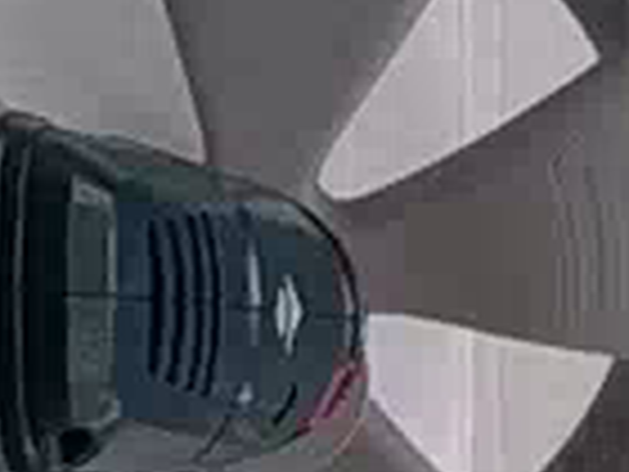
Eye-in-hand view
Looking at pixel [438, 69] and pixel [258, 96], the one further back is pixel [438, 69].
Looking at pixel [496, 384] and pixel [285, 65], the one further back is pixel [496, 384].
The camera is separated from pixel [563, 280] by 30.6 cm.
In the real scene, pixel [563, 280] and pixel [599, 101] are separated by 5.4 cm, point to point.
